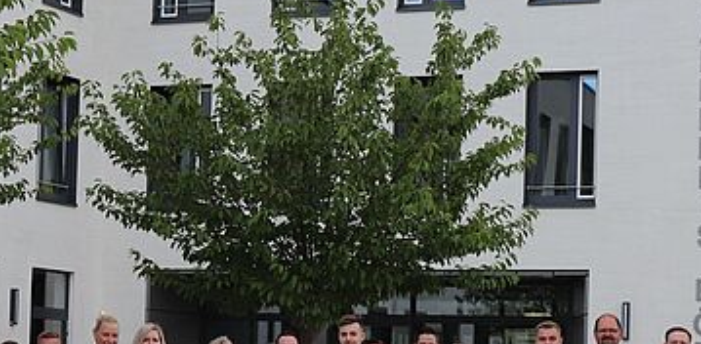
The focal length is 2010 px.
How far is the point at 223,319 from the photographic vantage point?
106 feet

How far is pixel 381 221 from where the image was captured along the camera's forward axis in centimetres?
1862

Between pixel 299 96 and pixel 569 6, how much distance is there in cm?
1073

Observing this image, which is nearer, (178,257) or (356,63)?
(356,63)

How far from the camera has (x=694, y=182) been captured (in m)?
28.1

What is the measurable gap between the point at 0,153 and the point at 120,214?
5.39 feet

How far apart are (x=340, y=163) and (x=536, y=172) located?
10.7 metres

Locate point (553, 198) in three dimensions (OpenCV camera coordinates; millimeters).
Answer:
(2923, 378, 28815)

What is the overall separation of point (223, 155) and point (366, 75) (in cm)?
153

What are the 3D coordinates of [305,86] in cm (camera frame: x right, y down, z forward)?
(-41, -79, 1871)

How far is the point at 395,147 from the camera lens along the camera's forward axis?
18.7 m

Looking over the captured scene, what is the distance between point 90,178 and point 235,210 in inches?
487

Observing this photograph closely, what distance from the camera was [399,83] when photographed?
62.3ft

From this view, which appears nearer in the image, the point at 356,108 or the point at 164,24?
the point at 356,108

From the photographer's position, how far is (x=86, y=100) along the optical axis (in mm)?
30273

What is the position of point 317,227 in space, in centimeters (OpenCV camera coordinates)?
(-31, 52, 1875)

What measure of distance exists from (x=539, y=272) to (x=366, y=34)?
1045 cm

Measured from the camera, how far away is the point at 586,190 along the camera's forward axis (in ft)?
94.1

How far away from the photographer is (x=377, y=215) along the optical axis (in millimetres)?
18579

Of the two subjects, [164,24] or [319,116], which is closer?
[319,116]

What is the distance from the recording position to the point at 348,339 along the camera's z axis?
45.9 ft
